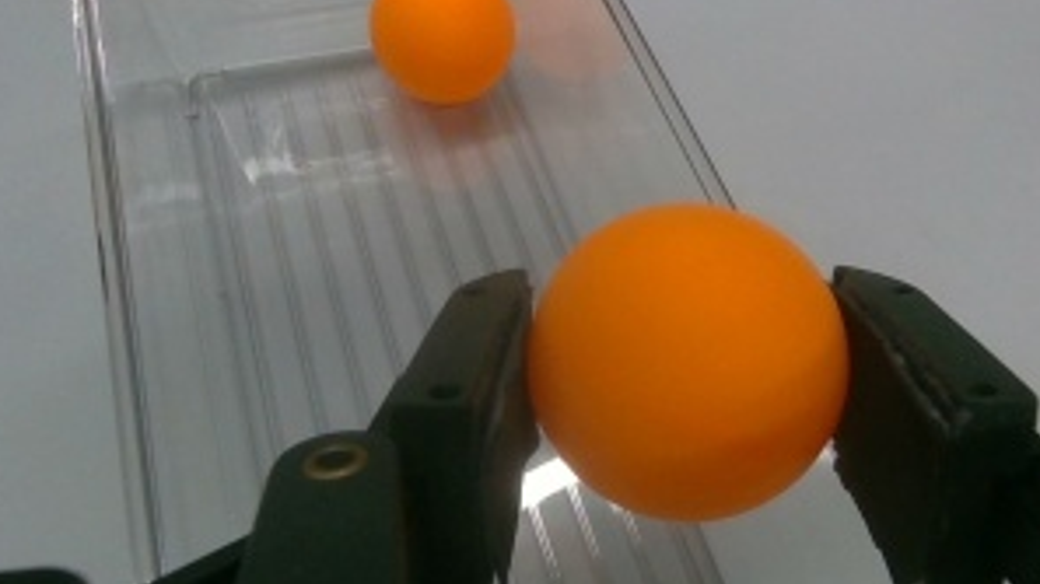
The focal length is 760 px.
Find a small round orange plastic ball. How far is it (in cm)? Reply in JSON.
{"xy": [684, 337], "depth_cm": 8.1}
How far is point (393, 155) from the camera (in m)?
0.219
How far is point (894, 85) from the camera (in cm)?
26.8
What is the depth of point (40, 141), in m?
0.202
